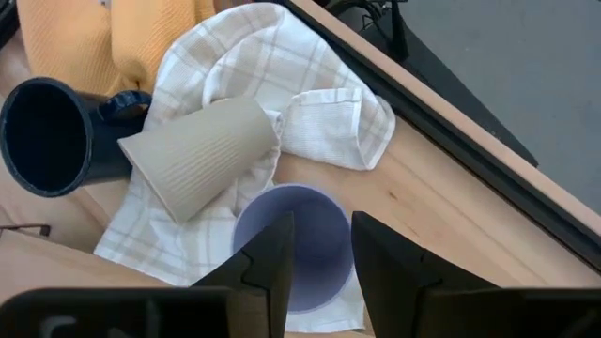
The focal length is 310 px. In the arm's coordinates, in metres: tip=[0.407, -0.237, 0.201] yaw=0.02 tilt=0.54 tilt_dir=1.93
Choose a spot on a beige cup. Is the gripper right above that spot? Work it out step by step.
Beige cup: pixel (200, 154)
Where the gripper would land: (341, 221)
Gap right in the picture ~ -0.105 m
Gap up in the picture ~ 0.048 m
Picture right, in the arm's axes = (cos(yaw), sin(yaw)) = (cos(0.02), sin(0.02)) = (1.000, 0.020)
Picture up, in the arm's axes = (-sin(yaw), cos(yaw)) = (-0.020, 1.000)
Move = gap right * picture right + gap up * picture up = -0.105 * (1.000, 0.020) + 0.048 * (-0.020, 1.000) = (-0.106, 0.046) m
New position = tip + move = (0.407, -0.237) + (-0.106, 0.046) = (0.301, -0.191) m
Distance to move = sqrt((-0.106)**2 + 0.046**2) = 0.116 m
Lined up (within 0.02 m)? 0.116 >= 0.02, so no
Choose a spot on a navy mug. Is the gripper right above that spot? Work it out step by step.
Navy mug: pixel (52, 122)
Where the gripper would land: (341, 221)
Gap right in the picture ~ -0.276 m
Gap up in the picture ~ 0.091 m
Picture right, in the arm's axes = (cos(yaw), sin(yaw)) = (cos(0.02), sin(0.02)) = (1.000, 0.020)
Picture up, in the arm's axes = (-sin(yaw), cos(yaw)) = (-0.020, 1.000)
Move = gap right * picture right + gap up * picture up = -0.276 * (1.000, 0.020) + 0.091 * (-0.020, 1.000) = (-0.278, 0.085) m
New position = tip + move = (0.407, -0.237) + (-0.278, 0.085) = (0.129, -0.152) m
Distance to move = sqrt((-0.278)**2 + 0.085**2) = 0.291 m
Lined up (within 0.02 m)? 0.291 >= 0.02, so no
